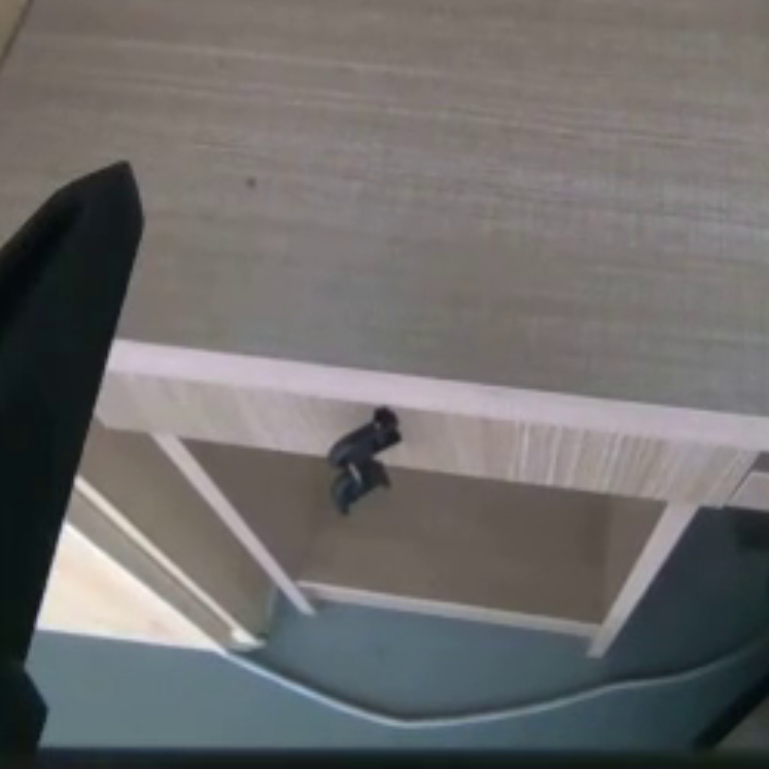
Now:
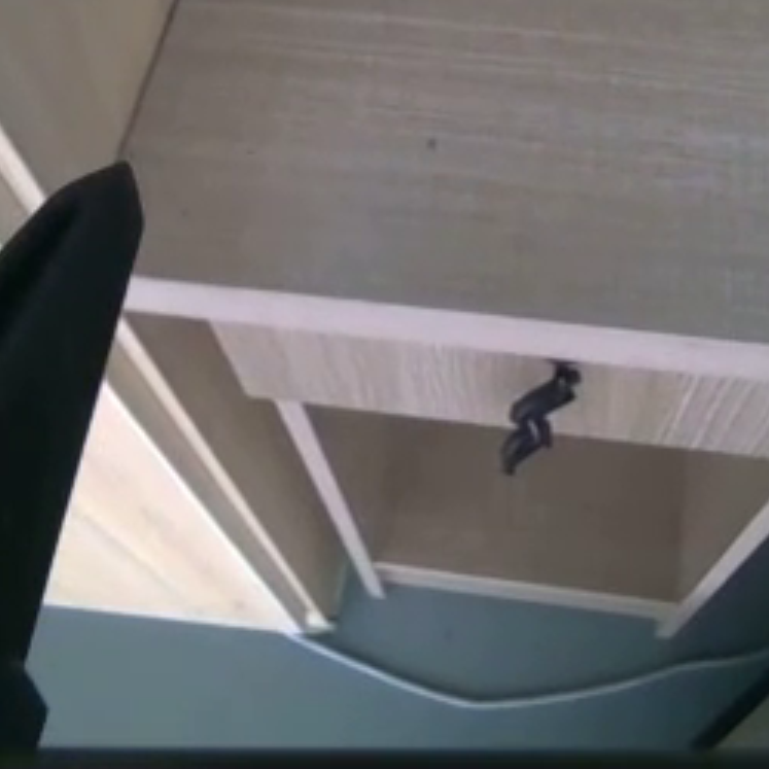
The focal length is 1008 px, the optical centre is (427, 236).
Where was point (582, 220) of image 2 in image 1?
[395, 263]
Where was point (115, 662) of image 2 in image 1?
[44, 679]
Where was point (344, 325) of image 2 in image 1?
[154, 368]
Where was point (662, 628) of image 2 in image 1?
[593, 647]
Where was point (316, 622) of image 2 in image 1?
[244, 639]
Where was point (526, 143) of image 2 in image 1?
[348, 182]
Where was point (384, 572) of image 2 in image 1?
[312, 591]
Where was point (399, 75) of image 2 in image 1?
[229, 111]
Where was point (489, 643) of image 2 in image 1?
[418, 663]
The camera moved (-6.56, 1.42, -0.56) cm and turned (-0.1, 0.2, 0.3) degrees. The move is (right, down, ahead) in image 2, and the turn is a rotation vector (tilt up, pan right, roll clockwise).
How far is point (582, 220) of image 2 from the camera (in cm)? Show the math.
In image 1: (395, 263)
Lens distortion: small
With the camera's turn undone = (395, 263) rotated by (0.1, -0.2, -0.3) degrees = (392, 261)
Disparity in x = 392 − 582 = -190 px
Pixels from centre = 392 − 427 = -35 px
Depth = (focal length × move right − pixels from centre × move ahead) ÷ disparity = (1008 × (-6.56) − (-35) × (-0.56)) ÷ (-190) = (-6612.48 − 19.6) ÷ (-190) = -6632.08 ÷ (-190) = 34.9 cm
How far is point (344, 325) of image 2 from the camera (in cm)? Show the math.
In image 1: (154, 368)
Lens distortion: small
With the camera's turn undone = (154, 368) rotated by (0.1, -0.2, -0.3) degrees = (151, 368)
Disparity in x = 151 − 344 = -193 px
Pixels from centre = 151 − 427 = -276 px
Depth = (focal length × move right − pixels from centre × move ahead) ÷ disparity = (1008 × (-6.56) − (-276) × (-0.56)) ÷ (-193) = (-6612.48 − 154.56) ÷ (-193) = -6767.04 ÷ (-193) = 35.1 cm
